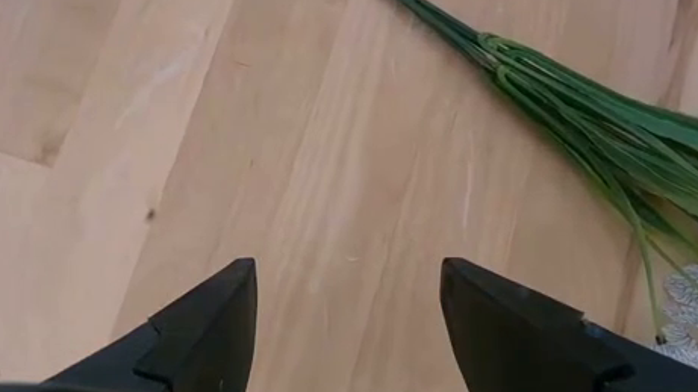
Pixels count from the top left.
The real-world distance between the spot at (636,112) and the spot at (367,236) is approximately 11.6cm.
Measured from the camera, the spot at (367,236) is 20.4cm away.
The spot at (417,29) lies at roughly 22.4cm from the camera.
